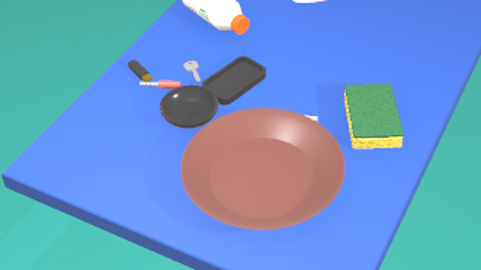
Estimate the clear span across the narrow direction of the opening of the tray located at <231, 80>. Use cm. 4.8 cm
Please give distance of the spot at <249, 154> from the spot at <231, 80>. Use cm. 15.5 cm
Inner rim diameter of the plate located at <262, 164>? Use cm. 21.2 cm
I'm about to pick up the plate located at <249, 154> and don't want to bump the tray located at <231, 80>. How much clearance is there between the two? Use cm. 4.6 cm
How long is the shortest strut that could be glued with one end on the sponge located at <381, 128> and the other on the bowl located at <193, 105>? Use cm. 18.5 cm
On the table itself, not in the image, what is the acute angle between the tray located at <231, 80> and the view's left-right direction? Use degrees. 46°
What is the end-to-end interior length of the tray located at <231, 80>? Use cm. 8.9 cm
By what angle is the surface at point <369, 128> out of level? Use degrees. 2°
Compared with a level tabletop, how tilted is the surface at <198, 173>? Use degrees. 33°
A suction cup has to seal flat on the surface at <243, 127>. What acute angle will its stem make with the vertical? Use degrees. 33°
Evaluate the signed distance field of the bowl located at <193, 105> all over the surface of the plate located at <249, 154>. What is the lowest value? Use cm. 1.1 cm
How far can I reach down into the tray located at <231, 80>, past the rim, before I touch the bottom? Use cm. 0.8 cm
